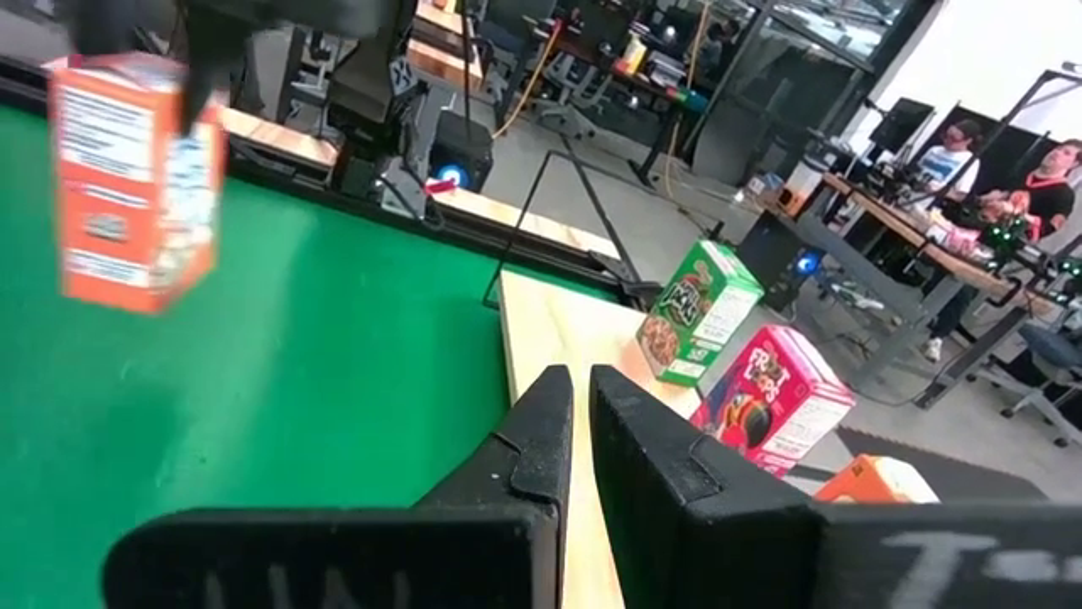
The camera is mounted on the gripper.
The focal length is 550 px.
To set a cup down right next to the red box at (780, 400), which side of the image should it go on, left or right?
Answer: right
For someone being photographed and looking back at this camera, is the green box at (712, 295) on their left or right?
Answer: left
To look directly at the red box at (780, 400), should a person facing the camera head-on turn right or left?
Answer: left
